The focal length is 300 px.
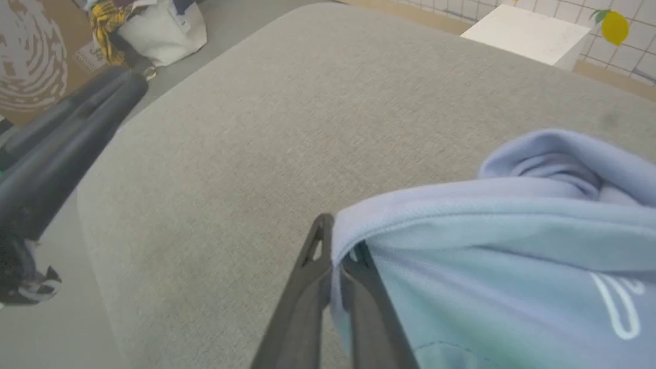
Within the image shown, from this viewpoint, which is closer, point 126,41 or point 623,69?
point 623,69

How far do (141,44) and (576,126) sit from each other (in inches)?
60.24

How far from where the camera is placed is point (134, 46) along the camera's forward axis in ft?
4.198

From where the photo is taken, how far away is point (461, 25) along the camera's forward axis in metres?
0.886

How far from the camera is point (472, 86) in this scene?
30.9 centimetres

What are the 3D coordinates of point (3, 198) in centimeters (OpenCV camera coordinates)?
(-13.2, 0.6, 11.3)

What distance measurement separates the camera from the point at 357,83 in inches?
13.68

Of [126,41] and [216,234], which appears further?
[126,41]

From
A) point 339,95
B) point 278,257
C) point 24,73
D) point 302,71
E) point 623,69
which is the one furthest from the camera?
point 24,73

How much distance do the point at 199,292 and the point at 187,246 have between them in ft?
0.166

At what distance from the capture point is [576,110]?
0.869ft

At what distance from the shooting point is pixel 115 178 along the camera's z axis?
1.240 ft

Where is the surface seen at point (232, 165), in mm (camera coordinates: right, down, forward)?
(-104, -21, 321)

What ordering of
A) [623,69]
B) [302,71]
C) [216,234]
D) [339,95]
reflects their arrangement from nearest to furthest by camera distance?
1. [216,234]
2. [339,95]
3. [302,71]
4. [623,69]

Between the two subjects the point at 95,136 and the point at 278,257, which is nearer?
the point at 95,136

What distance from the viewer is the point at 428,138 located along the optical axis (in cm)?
27.6

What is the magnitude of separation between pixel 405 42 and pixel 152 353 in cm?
43.6

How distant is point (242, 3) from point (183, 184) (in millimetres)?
1531

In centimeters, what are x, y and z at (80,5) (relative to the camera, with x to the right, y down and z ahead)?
(-101.9, -74.1, 117.5)

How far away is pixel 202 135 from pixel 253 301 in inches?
8.94

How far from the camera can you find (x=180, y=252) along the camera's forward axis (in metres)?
0.281

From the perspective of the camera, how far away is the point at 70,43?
1.208m

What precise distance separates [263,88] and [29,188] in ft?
0.996
